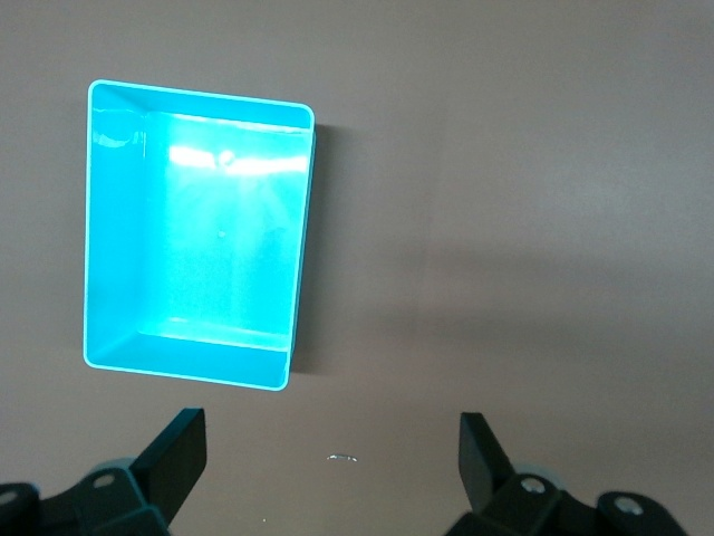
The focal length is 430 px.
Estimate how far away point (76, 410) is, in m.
0.619
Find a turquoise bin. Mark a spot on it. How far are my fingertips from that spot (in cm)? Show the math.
Where the fingertips would meet: pixel (333, 436), depth ≈ 16.4 cm
Turquoise bin: pixel (199, 175), depth ≈ 56.3 cm
Ahead = object depth − fingertip depth = 56.3 − 16.4 = 39.9 cm
Right of the fingertips ≈ -20.0 cm
Down from the fingertips ≈ -18.9 cm
Straight-line distance = √(ahead² + right² + down²) = √(39.9² + (-20.0)² + (-18.9)²) = 48.5 cm
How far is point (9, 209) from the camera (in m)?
0.572
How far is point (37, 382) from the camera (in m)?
0.613
